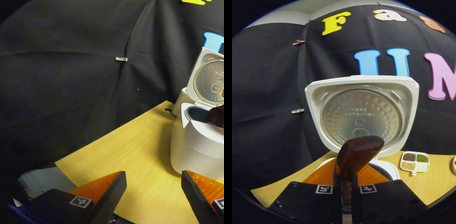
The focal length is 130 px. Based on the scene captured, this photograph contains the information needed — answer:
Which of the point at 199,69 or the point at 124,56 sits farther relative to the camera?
the point at 124,56

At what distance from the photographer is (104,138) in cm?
43.9

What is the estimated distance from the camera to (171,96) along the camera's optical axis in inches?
32.82

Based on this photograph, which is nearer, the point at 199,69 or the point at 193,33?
the point at 199,69

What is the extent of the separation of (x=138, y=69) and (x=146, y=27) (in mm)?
395

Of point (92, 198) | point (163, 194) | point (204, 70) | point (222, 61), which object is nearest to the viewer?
point (92, 198)

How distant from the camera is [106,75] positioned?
34.26 inches

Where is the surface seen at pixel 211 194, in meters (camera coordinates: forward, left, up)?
(0.060, -0.074, -0.081)

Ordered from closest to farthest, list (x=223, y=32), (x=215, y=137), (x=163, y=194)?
(x=215, y=137), (x=163, y=194), (x=223, y=32)

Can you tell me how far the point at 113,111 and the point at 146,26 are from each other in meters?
0.825

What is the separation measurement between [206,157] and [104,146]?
30.0cm

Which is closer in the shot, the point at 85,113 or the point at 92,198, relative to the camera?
the point at 92,198

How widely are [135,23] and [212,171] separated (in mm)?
1080

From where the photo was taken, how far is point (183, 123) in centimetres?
31.7

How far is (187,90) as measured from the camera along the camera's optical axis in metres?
0.426

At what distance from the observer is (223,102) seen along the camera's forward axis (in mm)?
372

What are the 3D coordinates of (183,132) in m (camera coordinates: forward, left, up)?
(0.285, -0.178, -0.062)

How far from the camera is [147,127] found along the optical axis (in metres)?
0.533

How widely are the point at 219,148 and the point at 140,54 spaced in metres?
0.872

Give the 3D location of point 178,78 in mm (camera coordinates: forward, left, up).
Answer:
(752, -432, 269)

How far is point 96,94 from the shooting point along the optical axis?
88.8cm

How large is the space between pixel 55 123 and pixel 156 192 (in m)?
0.700

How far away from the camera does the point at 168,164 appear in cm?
34.0
